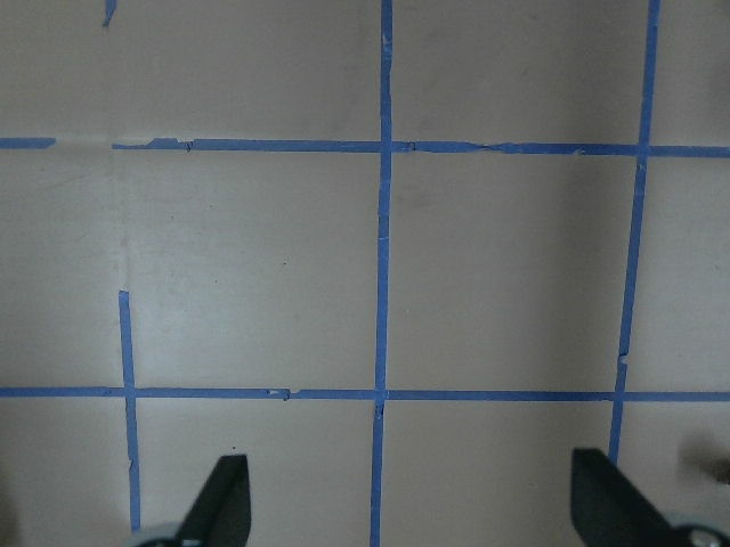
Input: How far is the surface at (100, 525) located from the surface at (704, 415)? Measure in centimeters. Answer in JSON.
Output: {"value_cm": 62.9}
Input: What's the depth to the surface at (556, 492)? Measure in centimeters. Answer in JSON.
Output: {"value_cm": 54.7}
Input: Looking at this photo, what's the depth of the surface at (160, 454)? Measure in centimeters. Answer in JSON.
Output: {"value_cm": 53.5}
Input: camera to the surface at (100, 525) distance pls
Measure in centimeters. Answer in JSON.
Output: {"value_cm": 54.7}
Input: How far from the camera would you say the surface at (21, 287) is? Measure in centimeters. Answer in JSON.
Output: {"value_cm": 50.6}
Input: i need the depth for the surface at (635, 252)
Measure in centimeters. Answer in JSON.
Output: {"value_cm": 50.7}
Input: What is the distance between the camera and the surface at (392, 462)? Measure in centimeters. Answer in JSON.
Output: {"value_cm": 54.0}
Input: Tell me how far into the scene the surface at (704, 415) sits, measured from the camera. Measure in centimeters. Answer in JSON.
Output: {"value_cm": 53.5}
